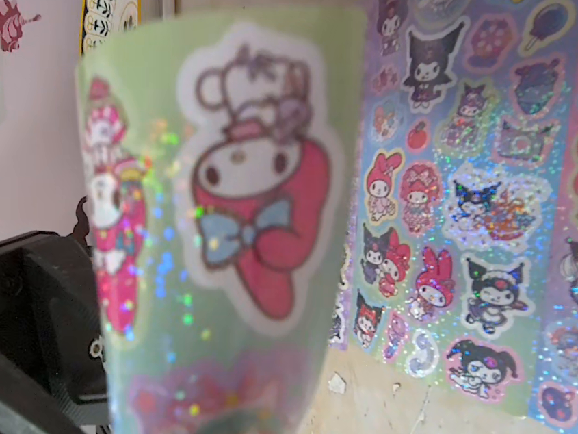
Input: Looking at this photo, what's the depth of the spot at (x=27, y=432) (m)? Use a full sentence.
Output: The distance from the camera to the spot at (x=27, y=432) is 0.091 m.
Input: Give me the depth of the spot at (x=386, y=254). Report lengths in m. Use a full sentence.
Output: The spot at (x=386, y=254) appears at a camera distance of 0.239 m.
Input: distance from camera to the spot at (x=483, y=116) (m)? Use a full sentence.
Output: By my estimate, the spot at (x=483, y=116) is 0.205 m from the camera.
